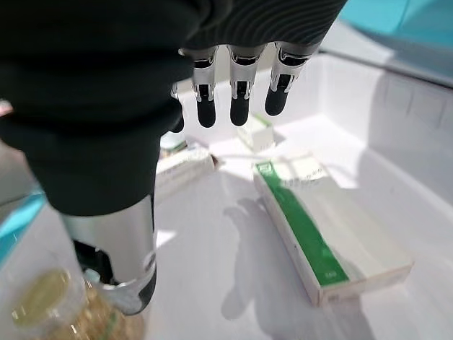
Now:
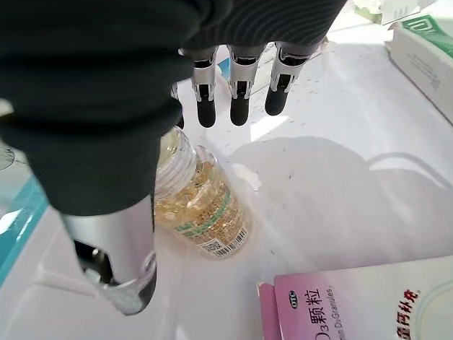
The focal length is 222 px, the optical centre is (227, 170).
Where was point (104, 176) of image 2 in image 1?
on the gripper
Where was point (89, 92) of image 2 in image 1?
on the gripper
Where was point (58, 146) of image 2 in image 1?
on the gripper
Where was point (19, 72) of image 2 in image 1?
on the gripper
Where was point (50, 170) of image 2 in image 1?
on the gripper
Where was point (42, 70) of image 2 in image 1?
on the gripper
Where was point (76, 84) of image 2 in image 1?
on the gripper
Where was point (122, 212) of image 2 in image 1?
on the gripper
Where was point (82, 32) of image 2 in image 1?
on the gripper
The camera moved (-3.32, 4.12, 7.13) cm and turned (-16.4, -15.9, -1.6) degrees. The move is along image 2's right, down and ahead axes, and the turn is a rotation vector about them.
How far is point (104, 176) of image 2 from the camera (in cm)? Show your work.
Match in image 1: it moves with the camera, so can't triangulate
Depth by eye ≈ 5.2 cm
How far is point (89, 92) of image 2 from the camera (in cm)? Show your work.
Match in image 1: it moves with the camera, so can't triangulate
Depth by eye ≈ 4.2 cm
